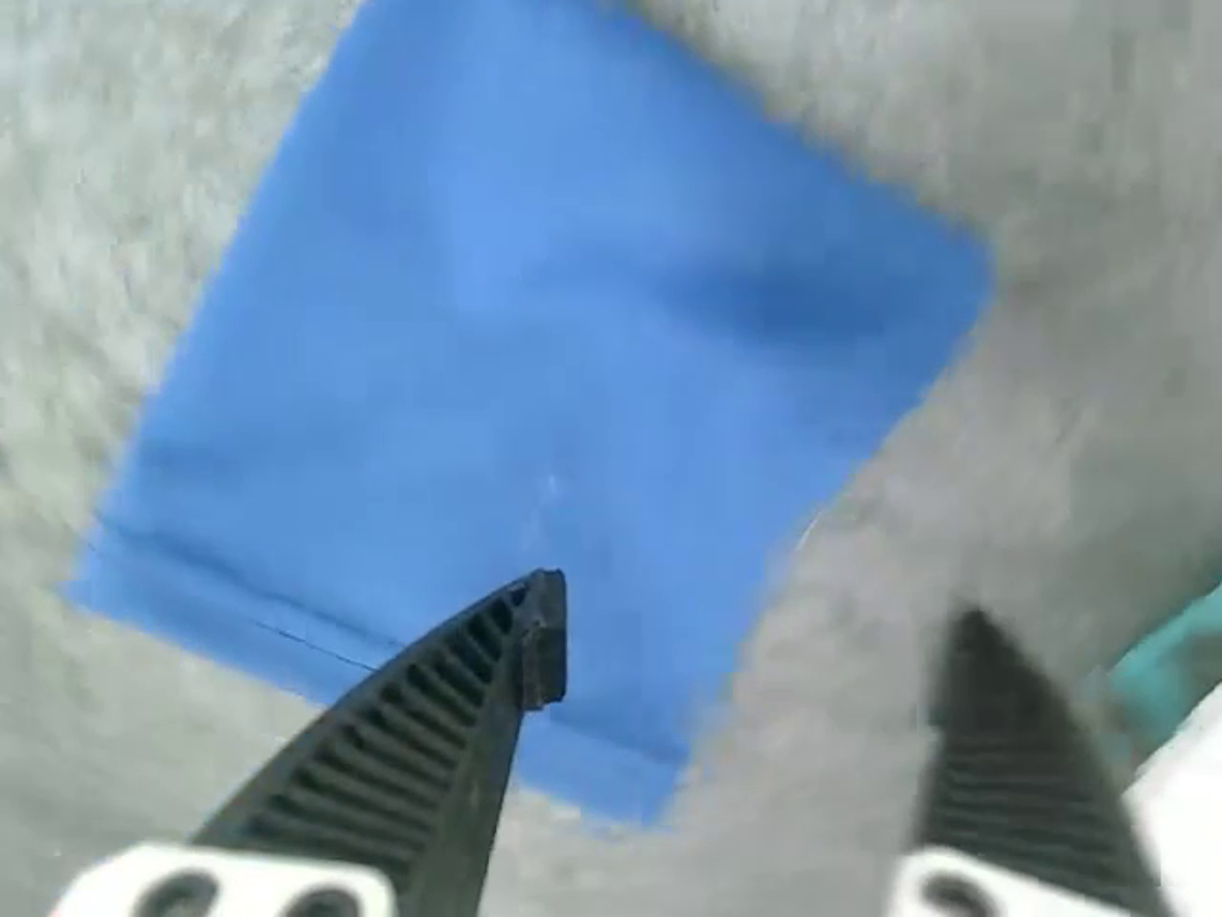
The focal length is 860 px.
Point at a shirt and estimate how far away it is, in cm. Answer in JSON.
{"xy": [537, 402], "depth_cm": 21.8}
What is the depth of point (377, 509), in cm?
22.5
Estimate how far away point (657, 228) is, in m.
0.209
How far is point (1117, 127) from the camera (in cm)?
20.1
